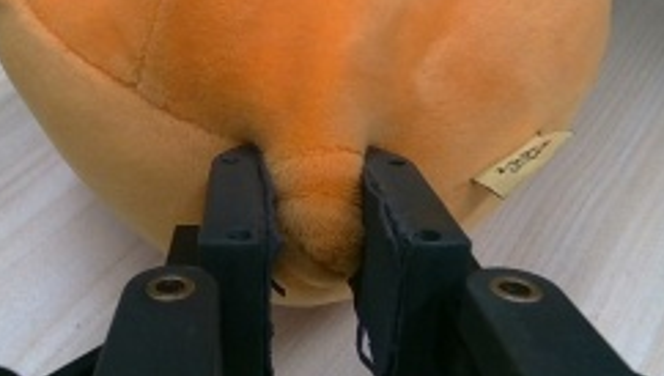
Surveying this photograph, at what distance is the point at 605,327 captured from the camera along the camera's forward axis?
0.175 metres

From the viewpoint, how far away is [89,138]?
0.098 metres

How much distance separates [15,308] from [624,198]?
0.608 ft

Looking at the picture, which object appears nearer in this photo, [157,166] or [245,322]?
[245,322]

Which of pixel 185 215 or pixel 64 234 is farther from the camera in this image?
pixel 64 234

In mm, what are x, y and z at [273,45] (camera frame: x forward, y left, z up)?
(87, 9, 21)

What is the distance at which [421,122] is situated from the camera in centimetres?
9.9

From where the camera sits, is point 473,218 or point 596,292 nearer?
point 473,218

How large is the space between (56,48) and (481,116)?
71 mm

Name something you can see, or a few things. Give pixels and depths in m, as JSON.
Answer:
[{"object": "cloth tag", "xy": [522, 163], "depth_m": 0.115}, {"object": "plush", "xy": [319, 209], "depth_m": 0.092}]

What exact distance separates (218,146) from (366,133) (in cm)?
2.4

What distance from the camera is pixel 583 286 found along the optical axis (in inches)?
7.13

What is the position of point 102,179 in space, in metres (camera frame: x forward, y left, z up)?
(0.106, 0.043, 0.001)

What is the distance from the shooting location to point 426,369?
0.082 m

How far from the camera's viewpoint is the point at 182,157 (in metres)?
0.096

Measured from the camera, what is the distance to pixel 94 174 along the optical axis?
4.17 inches

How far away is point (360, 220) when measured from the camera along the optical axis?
0.307 feet

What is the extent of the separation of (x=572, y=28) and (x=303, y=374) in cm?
9.9
